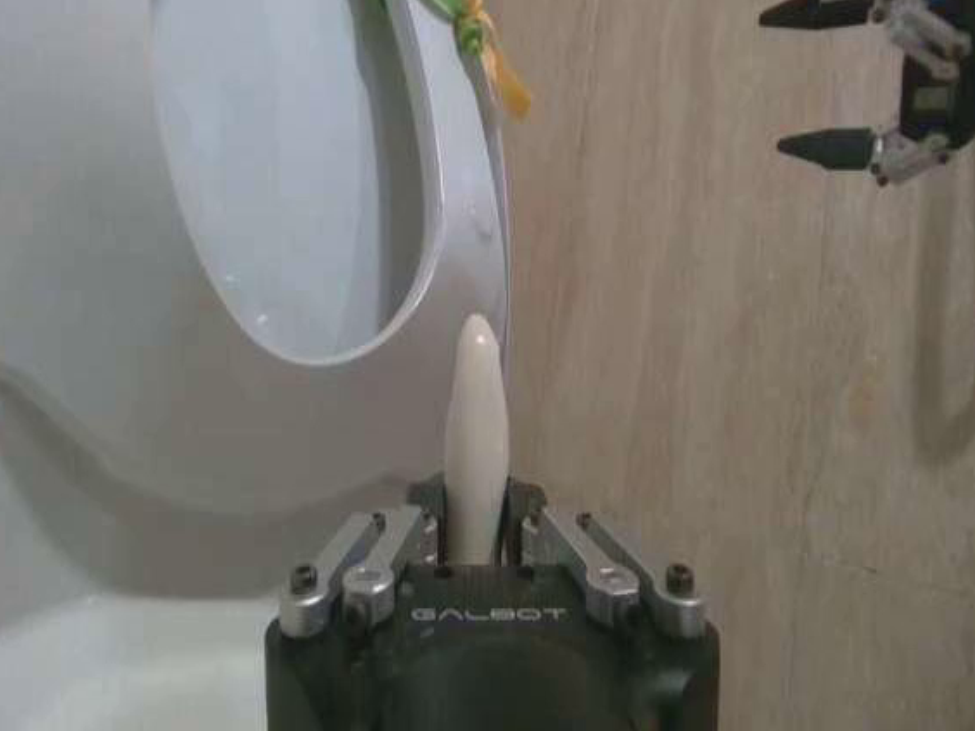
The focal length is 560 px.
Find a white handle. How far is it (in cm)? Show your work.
Position in the image: (476, 431)
Endpoints: (446, 440), (509, 440)
Size in the image = 509 - 446 = 63 px
Real size ≈ 2.1 cm
Distance = focal length * real size / size in the image = 560 * 2.1 / 63 = 18.7 cm
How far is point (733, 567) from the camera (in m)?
0.592
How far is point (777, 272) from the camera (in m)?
0.629
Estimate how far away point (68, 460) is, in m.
0.257
